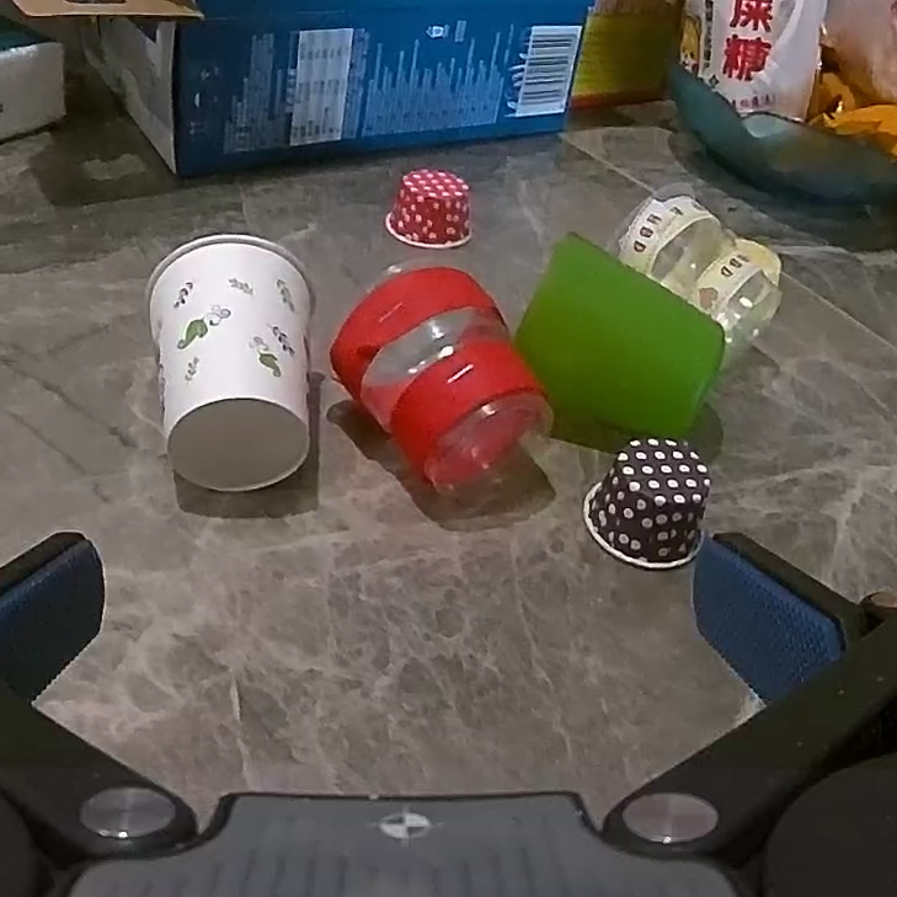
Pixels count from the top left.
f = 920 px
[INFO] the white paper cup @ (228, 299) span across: 54mm
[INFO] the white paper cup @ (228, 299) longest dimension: 99mm
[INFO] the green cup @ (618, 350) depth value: 359mm
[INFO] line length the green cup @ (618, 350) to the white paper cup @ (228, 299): 153mm
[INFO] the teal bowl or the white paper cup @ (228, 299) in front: The white paper cup
